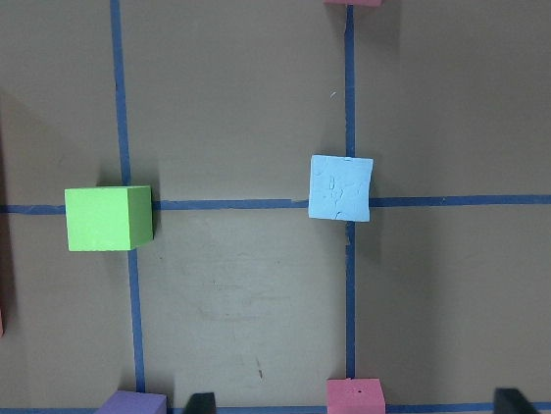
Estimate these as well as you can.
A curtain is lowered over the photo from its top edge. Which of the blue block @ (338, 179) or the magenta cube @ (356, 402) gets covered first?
The blue block

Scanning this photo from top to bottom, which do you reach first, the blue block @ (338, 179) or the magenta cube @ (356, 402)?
The blue block

